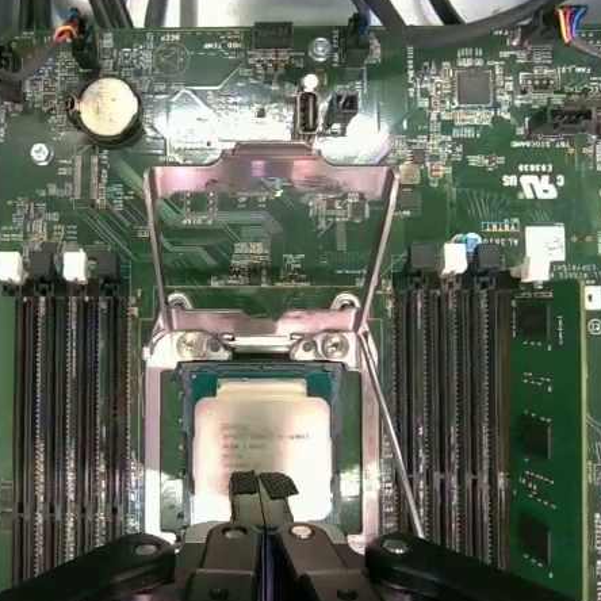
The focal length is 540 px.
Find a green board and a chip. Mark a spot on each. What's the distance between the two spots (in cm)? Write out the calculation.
Green board: pixel (443, 115), depth: about 18.0 cm
Chip: pixel (474, 83), depth: about 18.0 cm
Offset across the image: about 1.5 cm
Depth offset = 18.0 - 18.0 = 0.0 cm
Straight-line distance = sqrt(offset across the image^2 + depth offset^2) = sqrt(1.5^2 + 0.0^2) = 1.5 cm
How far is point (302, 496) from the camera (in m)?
0.165
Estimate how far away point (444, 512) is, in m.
0.171
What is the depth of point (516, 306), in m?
0.164
